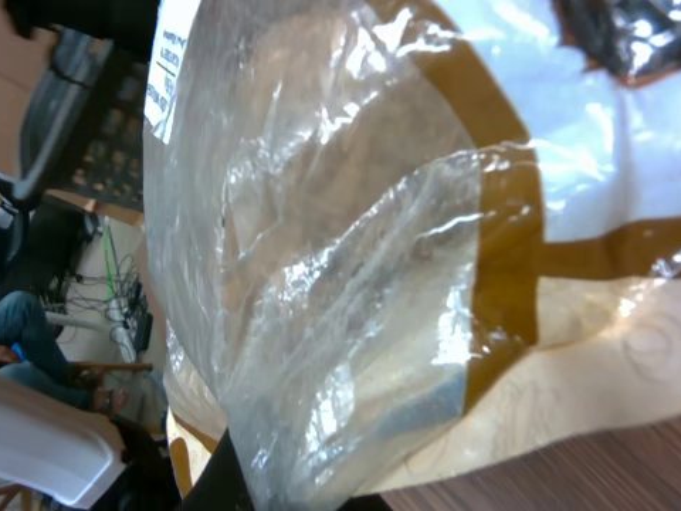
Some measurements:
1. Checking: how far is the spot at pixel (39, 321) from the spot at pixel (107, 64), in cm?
It's about 186.7 cm.
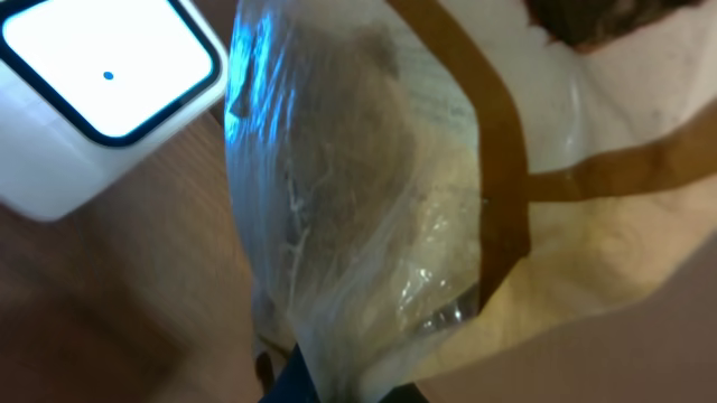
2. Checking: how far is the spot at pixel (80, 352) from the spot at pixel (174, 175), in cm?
It's about 12.7 cm.
